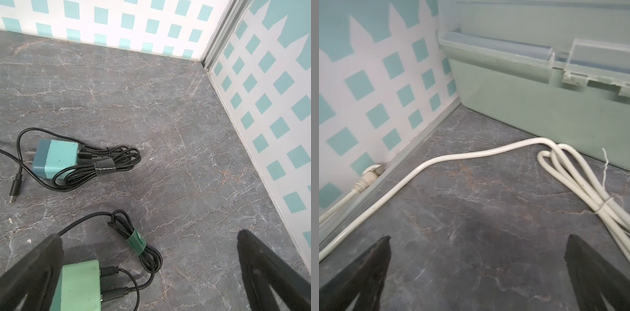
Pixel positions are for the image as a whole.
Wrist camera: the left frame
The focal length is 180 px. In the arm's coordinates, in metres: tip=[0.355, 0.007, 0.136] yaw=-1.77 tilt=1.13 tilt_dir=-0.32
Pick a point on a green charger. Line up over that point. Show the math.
Green charger: at (81, 284)
Where the gripper would land: (119, 270)
Gap right in the picture ≈ -0.037 m
Gap up in the picture ≈ -0.014 m
Picture right, in the arm's axes = (cos(yaw), sin(yaw)) = (cos(-1.77), sin(-1.77)) = (-0.198, -0.980)
Picture up, in the arm's axes = (-sin(yaw), cos(yaw)) = (0.980, -0.198)
Move = gap right · picture right + gap up · picture up = -0.037 · (-0.198, -0.980) + (-0.014) · (0.980, -0.198) = (-0.006, 0.039) m
Target = tip + move = (0.355, 0.007) + (-0.006, 0.039) = (0.349, 0.046) m
Length of the move = √((-0.006)² + 0.039²) = 0.039 m
Lined up to begin with (within 0.02 m)? 0.039 ≥ 0.02, so no
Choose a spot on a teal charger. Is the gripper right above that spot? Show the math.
Teal charger: at (58, 159)
Where the gripper would land: (119, 270)
Gap right in the picture ≈ -0.089 m
Gap up in the picture ≈ 0.100 m
Picture right, in the arm's axes = (cos(yaw), sin(yaw)) = (cos(-1.77), sin(-1.77)) = (-0.198, -0.980)
Picture up, in the arm's axes = (-sin(yaw), cos(yaw)) = (0.980, -0.198)
Move = gap right · picture right + gap up · picture up = -0.089 · (-0.198, -0.980) + 0.100 · (0.980, -0.198) = (0.116, 0.067) m
Target = tip + move = (0.355, 0.007) + (0.116, 0.067) = (0.471, 0.074) m
Length of the move = √(0.116² + 0.067²) = 0.134 m
Lined up (within 0.02 m)? 0.134 ≥ 0.02, so no
